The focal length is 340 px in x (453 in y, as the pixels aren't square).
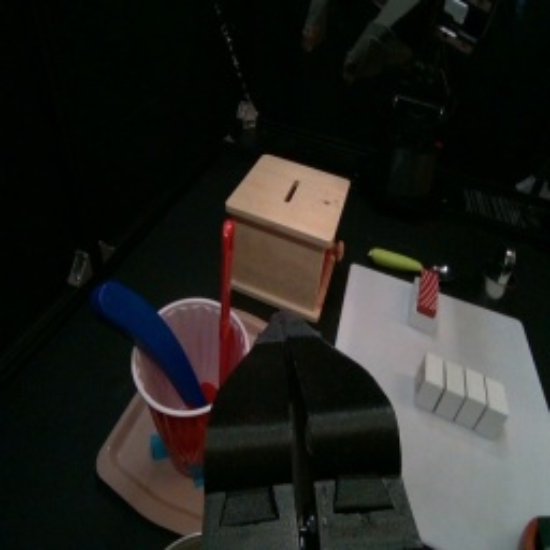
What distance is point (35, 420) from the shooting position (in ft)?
1.152

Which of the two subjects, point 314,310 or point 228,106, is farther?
point 228,106

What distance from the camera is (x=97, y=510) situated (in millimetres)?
306

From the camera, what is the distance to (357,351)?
45.2cm

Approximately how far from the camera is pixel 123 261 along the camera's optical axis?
0.522 meters

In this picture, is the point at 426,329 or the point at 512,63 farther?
the point at 512,63

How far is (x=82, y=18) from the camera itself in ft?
1.341

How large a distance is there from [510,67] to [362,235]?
480 mm

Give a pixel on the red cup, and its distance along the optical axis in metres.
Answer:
(177,435), 0.262 metres

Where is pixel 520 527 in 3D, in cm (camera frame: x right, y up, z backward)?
(24.4, -18.6, -33.2)

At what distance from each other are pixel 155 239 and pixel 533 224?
793 mm

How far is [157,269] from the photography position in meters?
0.517

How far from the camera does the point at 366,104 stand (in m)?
0.846

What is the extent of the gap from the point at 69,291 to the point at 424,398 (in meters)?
0.466

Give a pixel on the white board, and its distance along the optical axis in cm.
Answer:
(409, 441), 37.7 cm

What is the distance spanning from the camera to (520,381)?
0.450 m

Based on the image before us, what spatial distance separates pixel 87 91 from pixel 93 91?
0.010 metres

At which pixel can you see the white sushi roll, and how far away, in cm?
(458,392), 37.5 cm

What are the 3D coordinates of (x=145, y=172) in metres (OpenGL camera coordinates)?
(-0.224, 0.136, -0.575)

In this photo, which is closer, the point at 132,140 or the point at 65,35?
the point at 65,35
